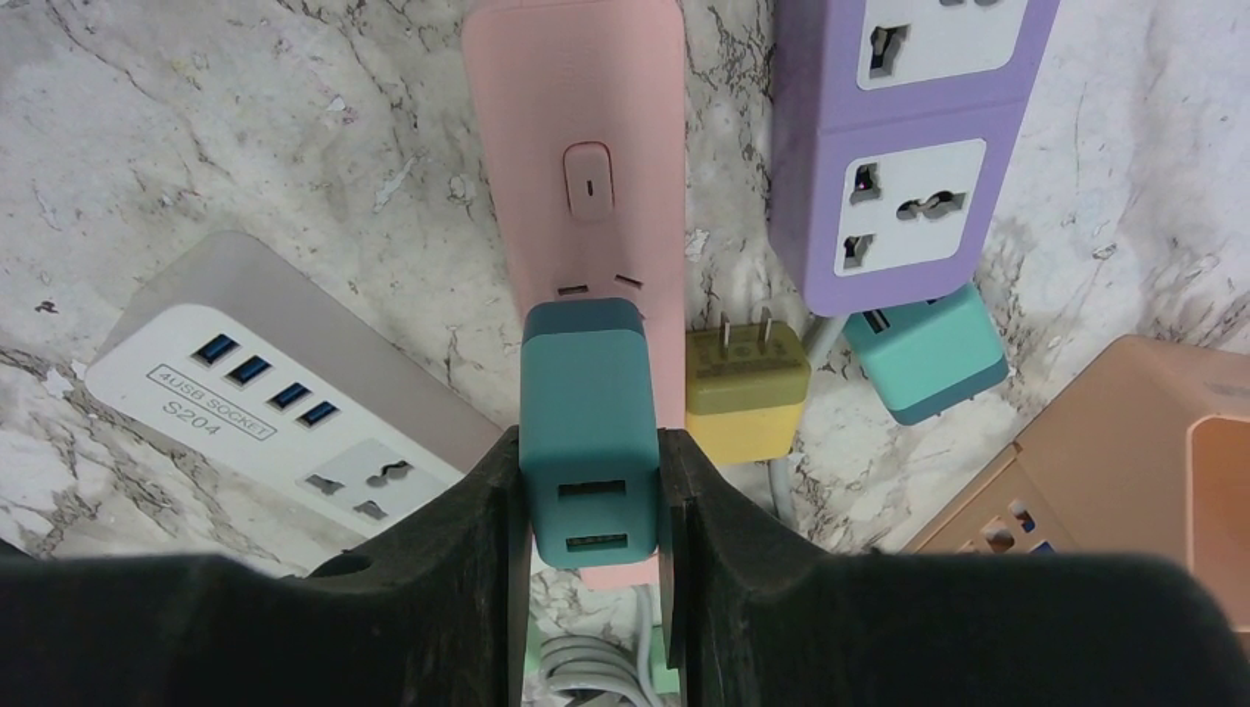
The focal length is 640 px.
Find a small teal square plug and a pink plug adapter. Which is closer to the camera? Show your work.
Small teal square plug: at (926, 345), depth ≈ 19.8 cm
Pink plug adapter: at (575, 62), depth ≈ 12.6 cm
Depths: 12.6 < 19.8
Answer: pink plug adapter
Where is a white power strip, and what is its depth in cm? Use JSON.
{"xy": [241, 361], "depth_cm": 16.3}
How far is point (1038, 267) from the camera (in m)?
0.217
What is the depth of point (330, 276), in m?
0.183
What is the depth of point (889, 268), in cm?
16.9
